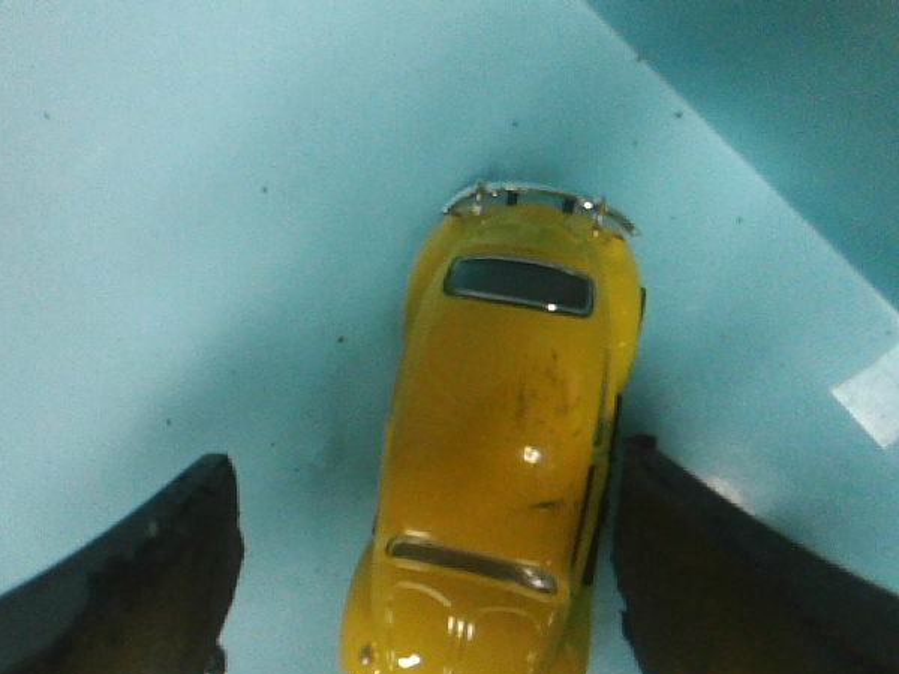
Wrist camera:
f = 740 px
Determine the vertical component, in the gripper camera image, of the yellow beetle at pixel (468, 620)'s offset from the gripper's pointing line. Measure in millimetres. Roughly is fine. Answer in JSON. Positive means down.

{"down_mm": 14}

From the jaws, how far left or right is the yellow beetle in millimetres? Roughly is fine. Answer in JSON. Count right as positive.

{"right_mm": 8}

